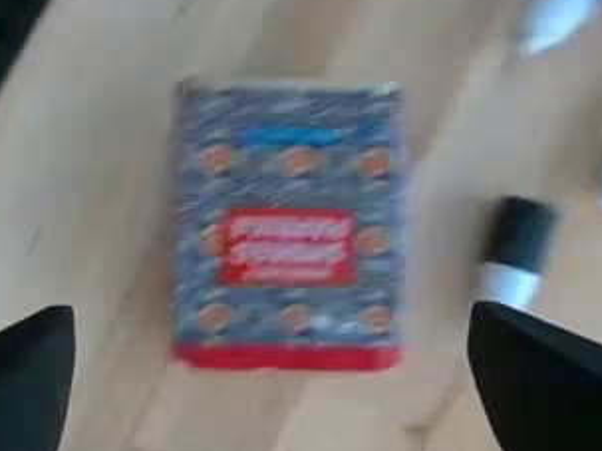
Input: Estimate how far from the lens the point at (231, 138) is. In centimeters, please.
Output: 18.0 cm
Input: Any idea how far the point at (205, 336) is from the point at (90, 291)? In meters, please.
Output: 0.059 m
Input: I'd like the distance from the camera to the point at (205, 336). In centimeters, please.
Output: 17.6 cm
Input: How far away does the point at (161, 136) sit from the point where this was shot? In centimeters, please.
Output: 22.0 cm
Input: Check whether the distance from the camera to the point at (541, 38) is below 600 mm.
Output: Yes
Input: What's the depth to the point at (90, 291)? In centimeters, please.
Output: 21.4 cm
